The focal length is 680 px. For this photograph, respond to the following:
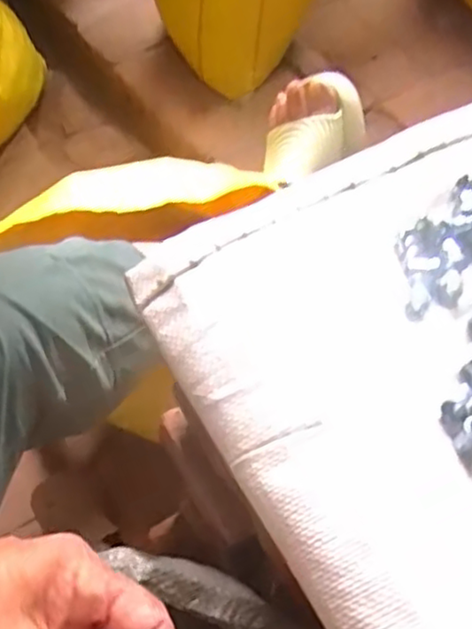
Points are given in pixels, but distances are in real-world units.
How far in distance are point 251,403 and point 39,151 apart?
87.8 centimetres

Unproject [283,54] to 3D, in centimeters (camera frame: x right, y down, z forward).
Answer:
(7.0, -40.5, 107.0)

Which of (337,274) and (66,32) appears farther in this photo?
(66,32)

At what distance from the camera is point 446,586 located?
0.242m

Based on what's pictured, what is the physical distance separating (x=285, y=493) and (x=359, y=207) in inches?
5.67

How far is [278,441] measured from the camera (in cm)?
26.6

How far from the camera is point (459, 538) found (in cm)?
25.2

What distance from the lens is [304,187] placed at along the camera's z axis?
1.077 ft

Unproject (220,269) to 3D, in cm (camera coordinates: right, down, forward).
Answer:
(-0.8, -2.0, 30.0)

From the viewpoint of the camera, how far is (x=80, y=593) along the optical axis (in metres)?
0.261

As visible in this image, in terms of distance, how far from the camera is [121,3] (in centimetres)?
115.6

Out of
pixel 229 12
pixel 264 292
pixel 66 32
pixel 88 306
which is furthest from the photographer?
pixel 66 32

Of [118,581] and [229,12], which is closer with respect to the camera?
[118,581]

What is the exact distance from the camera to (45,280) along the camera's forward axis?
1.416 feet

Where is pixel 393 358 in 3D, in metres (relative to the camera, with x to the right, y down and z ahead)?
(0.062, 0.018, 0.290)

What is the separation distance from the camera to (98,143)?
1097 mm

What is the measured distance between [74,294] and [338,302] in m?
0.205

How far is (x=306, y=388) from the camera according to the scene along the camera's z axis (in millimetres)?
276

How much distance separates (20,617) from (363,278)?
199mm

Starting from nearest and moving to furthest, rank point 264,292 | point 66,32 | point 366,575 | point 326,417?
point 366,575, point 326,417, point 264,292, point 66,32

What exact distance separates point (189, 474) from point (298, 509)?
253 mm

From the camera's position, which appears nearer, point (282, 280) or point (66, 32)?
point (282, 280)

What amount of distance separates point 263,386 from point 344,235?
3.51 inches
